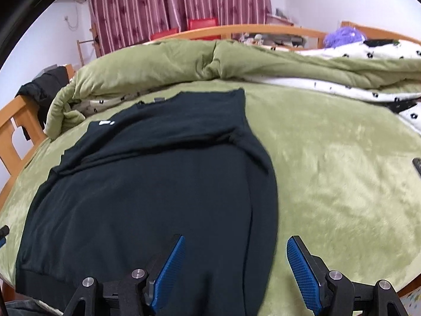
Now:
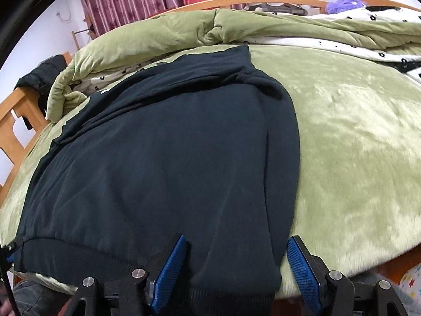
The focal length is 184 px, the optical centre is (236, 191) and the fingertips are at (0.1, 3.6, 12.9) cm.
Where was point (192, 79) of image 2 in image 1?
[186, 136]
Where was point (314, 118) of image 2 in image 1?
[296, 195]
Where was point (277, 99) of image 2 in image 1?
[264, 172]
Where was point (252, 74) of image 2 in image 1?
[243, 137]
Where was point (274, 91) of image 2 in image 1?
[261, 164]
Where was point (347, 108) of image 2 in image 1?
[330, 179]
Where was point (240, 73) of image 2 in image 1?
[233, 134]
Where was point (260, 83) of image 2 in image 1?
[250, 151]
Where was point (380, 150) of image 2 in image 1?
[353, 225]
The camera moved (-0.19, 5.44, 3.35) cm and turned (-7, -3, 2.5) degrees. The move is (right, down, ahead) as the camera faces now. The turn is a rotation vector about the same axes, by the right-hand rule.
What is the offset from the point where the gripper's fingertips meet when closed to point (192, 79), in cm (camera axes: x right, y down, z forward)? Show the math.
Same point in image 1: (186, 136)
Lens distortion: too large to triangulate
Depth ≈ 24.6 cm
Right of the camera ≈ -7.0 cm
Down from the camera ≈ -17.8 cm
Offset = (right, down, depth) - fingertips = (-7.0, -17.8, 24.6) - (0.1, 3.6, 12.9) = (-7.1, -21.4, 11.7) cm
Between the fingers? no
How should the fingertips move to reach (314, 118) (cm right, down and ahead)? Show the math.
Same point in image 1: (296, 195)
Lens distortion: too large to triangulate
Depth ≈ 17.6 cm
Right of the camera ≈ 8.5 cm
Down from the camera ≈ -8.0 cm
Offset = (right, down, depth) - fingertips = (8.5, -8.0, 17.6) - (0.1, 3.6, 12.9) = (8.4, -11.6, 4.7) cm
Between the fingers? no
